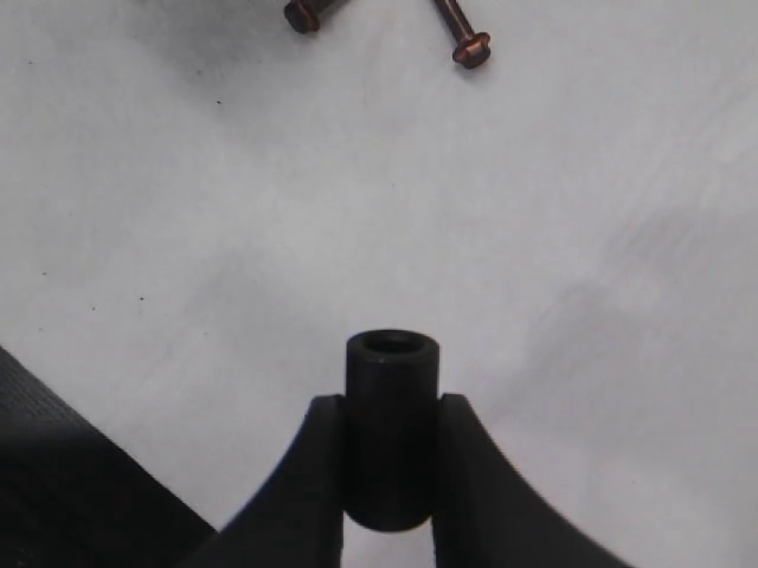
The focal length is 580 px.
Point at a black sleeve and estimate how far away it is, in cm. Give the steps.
Location: (392, 414)
Endpoints: (390, 330), (390, 531)
Size in pixels = 531 - 330 = 201 px
True size ~ 3.8 cm
Distance from the camera = focal length * true size / size in pixels = 580 * 3.8 / 201 = 11.0 cm
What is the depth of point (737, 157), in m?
0.300
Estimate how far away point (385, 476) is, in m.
0.105
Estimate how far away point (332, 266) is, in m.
0.294
